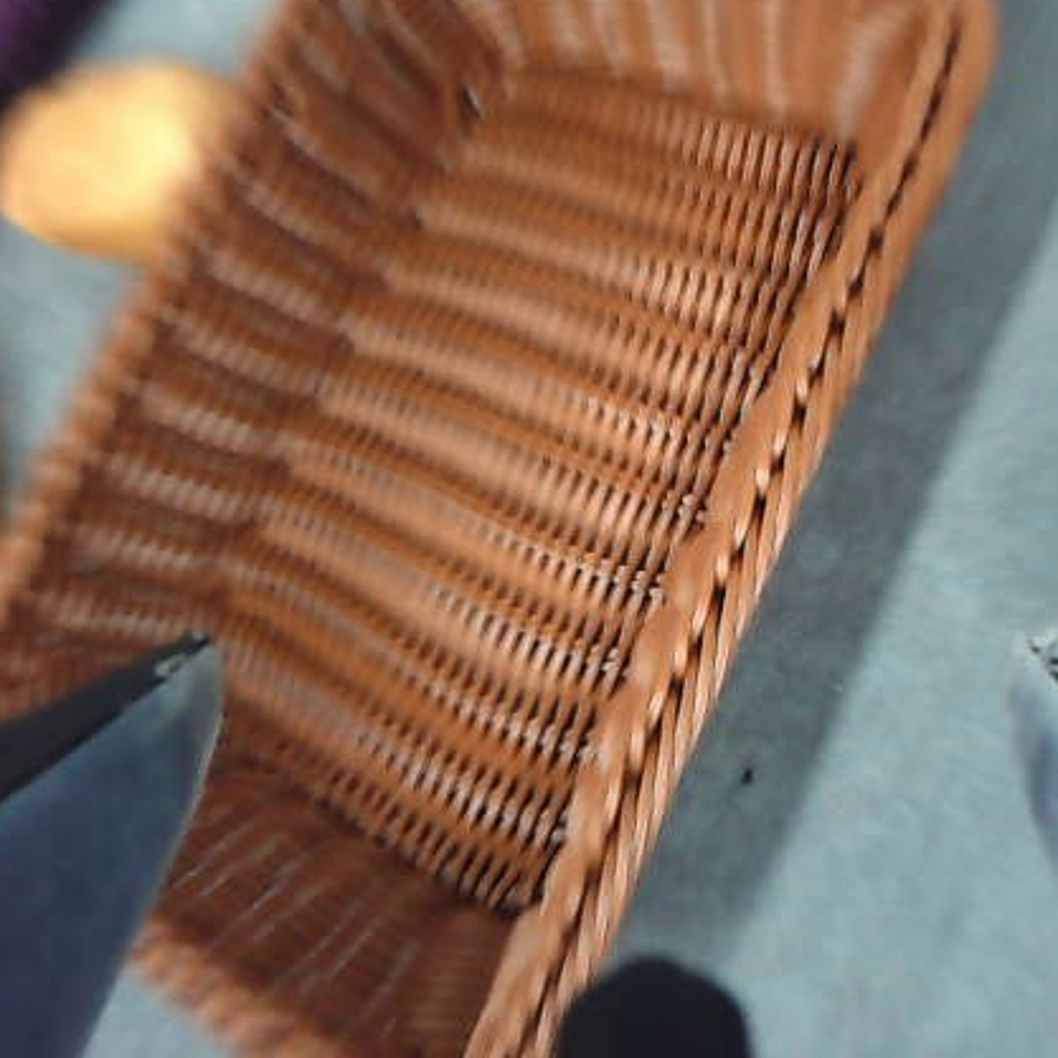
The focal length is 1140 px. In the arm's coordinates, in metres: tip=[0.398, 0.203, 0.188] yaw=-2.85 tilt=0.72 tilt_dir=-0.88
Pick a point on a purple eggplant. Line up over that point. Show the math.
Purple eggplant: at (36, 6)
Spot straight below the gripper: (849, 730)
Error right in the image ~ -0.270 m
Error up in the image ~ 0.248 m
Image right, in the arm's axes = (cos(yaw), sin(yaw)) = (cos(-2.85), sin(-2.85)) = (-0.958, -0.287)
Image up, in the arm's axes = (-sin(yaw), cos(yaw)) = (0.287, -0.958)
Move = error right * image right + error up * image up = -0.270 * (-0.958, -0.287) + 0.248 * (0.287, -0.958) = (0.330, -0.160) m
Target = tip + move = (0.398, 0.203) + (0.330, -0.160) = (0.728, 0.043) m
Distance to move = sqrt(0.330**2 + (-0.160)**2) = 0.367 m
Lined up before moving (within 0.02 m)? 0.367 >= 0.02, so no
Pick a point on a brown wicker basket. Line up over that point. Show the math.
Brown wicker basket: at (463, 404)
Spot straight below the gripper: (849, 730)
Error right in the image ~ -0.106 m
Error up in the image ~ 0.091 m
Image right, in the arm's axes = (cos(yaw), sin(yaw)) = (cos(-2.85), sin(-2.85)) = (-0.958, -0.287)
Image up, in the arm's axes = (-sin(yaw), cos(yaw)) = (0.287, -0.958)
Move = error right * image right + error up * image up = -0.106 * (-0.958, -0.287) + 0.091 * (0.287, -0.958) = (0.128, -0.057) m
Target = tip + move = (0.398, 0.203) + (0.128, -0.057) = (0.526, 0.146) m
Distance to move = sqrt(0.128**2 + (-0.057)**2) = 0.140 m
Lined up before moving (within 0.02 m)? 0.140 >= 0.02, so no
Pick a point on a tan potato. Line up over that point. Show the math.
Tan potato: at (97, 150)
Spot straight below the gripper: (849, 730)
Error right in the image ~ -0.214 m
Error up in the image ~ 0.171 m
Image right, in the arm's axes = (cos(yaw), sin(yaw)) = (cos(-2.85), sin(-2.85)) = (-0.958, -0.287)
Image up, in the arm's axes = (-sin(yaw), cos(yaw)) = (0.287, -0.958)
Move = error right * image right + error up * image up = -0.214 * (-0.958, -0.287) + 0.171 * (0.287, -0.958) = (0.254, -0.102) m
Target = tip + move = (0.398, 0.203) + (0.254, -0.102) = (0.652, 0.101) m
Distance to move = sqrt(0.254**2 + (-0.102)**2) = 0.274 m
Lined up before moving (within 0.02 m)? 0.274 >= 0.02, so no
